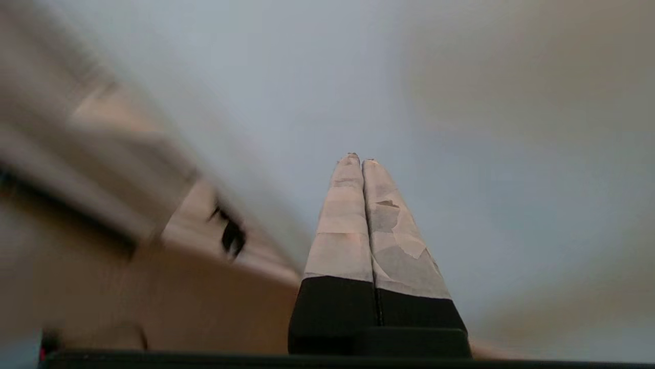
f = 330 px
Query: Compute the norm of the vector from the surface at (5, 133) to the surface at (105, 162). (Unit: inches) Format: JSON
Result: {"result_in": 8.6}
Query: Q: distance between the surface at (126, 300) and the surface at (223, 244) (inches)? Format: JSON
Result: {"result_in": 16.1}
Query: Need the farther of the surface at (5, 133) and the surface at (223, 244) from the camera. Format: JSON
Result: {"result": "surface at (223, 244)"}
